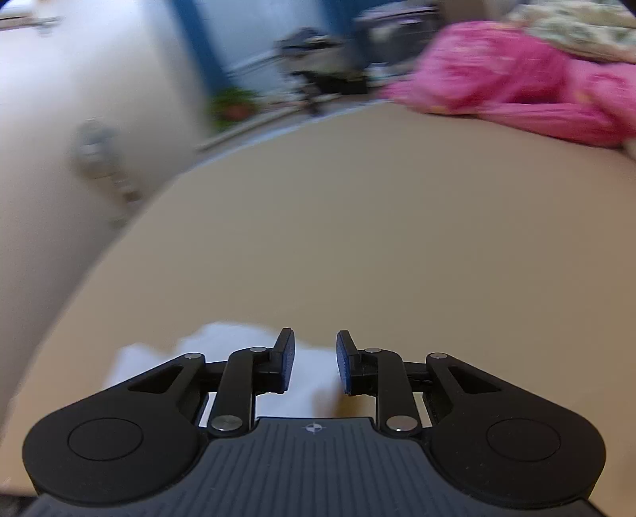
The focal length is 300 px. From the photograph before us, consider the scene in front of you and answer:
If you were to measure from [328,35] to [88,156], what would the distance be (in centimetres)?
191.0

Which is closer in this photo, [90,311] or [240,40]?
[90,311]

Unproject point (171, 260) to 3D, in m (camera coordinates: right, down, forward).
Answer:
(-0.313, -0.018, 0.590)

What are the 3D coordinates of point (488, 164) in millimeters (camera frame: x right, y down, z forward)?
(329, -201, 478)

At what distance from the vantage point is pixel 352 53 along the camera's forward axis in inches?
69.86

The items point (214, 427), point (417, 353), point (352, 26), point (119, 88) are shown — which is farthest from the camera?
point (352, 26)

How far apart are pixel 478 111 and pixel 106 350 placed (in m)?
1.07

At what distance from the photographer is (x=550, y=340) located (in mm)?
197

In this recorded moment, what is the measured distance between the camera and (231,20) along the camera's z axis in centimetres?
185.7

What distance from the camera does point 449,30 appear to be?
82.5 centimetres

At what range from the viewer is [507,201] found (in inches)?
14.61

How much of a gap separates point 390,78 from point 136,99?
1788 mm

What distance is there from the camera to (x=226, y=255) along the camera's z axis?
1.697 ft

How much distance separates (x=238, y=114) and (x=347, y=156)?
5.697 ft

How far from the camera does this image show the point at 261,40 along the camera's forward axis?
1986 millimetres

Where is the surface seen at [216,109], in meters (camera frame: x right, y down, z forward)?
(-0.798, -1.268, 2.033)

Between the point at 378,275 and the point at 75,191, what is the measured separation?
2142 mm

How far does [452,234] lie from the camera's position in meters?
0.36

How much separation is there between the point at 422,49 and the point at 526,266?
199.7 centimetres

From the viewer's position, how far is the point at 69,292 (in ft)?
4.49

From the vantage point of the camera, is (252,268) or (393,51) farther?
(393,51)

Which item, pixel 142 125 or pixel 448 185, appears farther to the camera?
pixel 142 125

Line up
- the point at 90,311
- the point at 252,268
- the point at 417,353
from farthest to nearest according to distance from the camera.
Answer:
1. the point at 90,311
2. the point at 252,268
3. the point at 417,353
